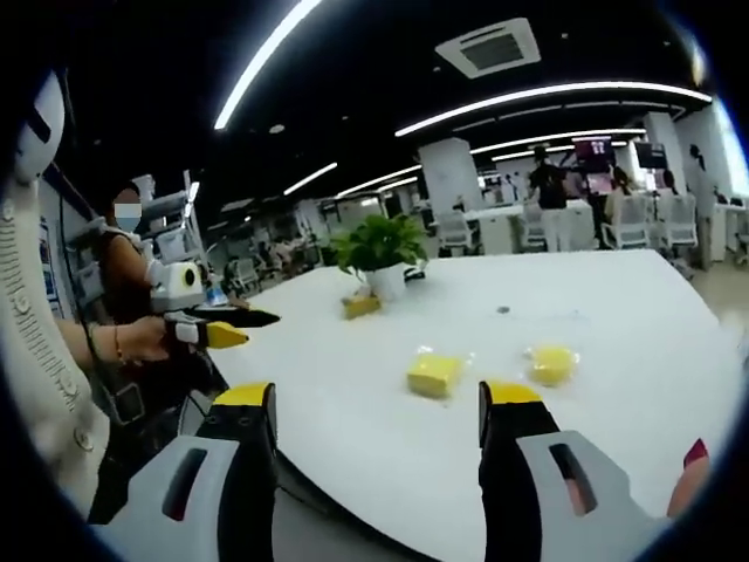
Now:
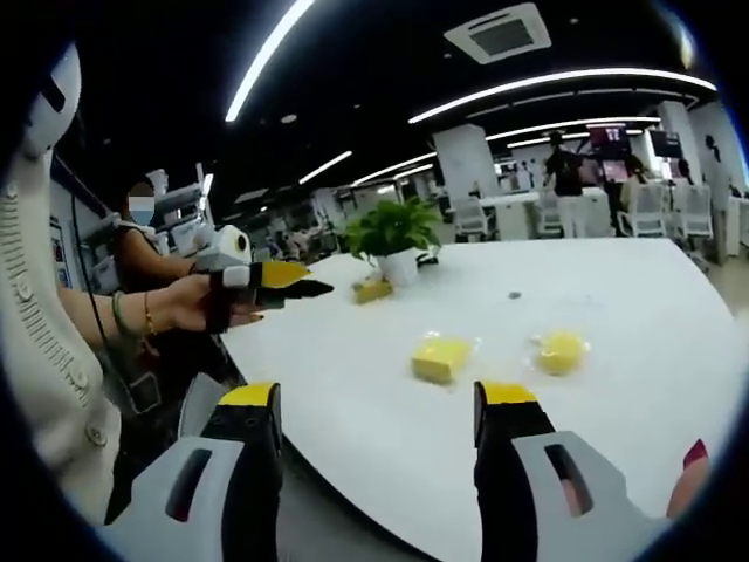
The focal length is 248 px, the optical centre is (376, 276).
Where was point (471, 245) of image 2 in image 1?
[457, 259]
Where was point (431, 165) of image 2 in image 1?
[415, 178]
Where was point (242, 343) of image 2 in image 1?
[229, 355]
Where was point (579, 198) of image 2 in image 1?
[563, 211]
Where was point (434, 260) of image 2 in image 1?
[421, 275]
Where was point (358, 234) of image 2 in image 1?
[347, 249]
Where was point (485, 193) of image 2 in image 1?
[469, 207]
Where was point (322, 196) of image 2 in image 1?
[305, 207]
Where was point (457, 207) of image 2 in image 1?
[440, 221]
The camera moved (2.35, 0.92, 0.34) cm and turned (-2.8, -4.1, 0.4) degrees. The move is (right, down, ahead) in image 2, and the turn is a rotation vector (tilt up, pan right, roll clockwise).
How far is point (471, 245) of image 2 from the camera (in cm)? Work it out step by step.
Same point in image 1: (457, 259)
Lens distortion: small
With the camera's turn undone = (457, 259) rotated by (2.8, 4.1, -0.4) degrees = (477, 246)
Shift in x = 477 - 471 = 6 px, too small to triangulate
Estimated depth ≈ 122.4 cm
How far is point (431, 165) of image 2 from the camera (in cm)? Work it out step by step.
Same point in image 1: (415, 178)
Lens distortion: too large to triangulate
Estimated depth ≈ 519.0 cm
